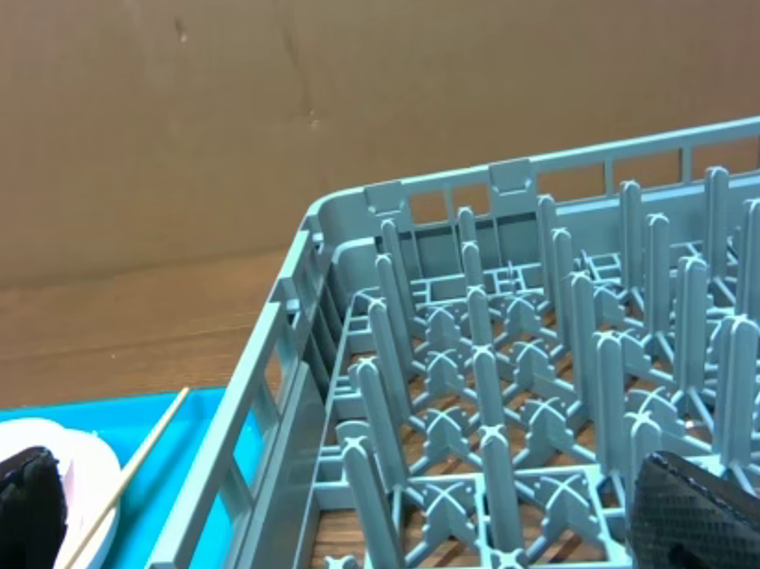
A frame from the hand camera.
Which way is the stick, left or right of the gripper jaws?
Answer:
left
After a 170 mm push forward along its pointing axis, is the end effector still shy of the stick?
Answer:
yes
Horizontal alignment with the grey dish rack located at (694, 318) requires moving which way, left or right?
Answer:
right
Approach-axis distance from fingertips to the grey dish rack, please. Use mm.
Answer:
193 mm
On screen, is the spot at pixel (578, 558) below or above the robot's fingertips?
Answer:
below
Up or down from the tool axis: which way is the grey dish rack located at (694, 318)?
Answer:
down
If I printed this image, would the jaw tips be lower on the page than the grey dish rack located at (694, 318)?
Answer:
yes
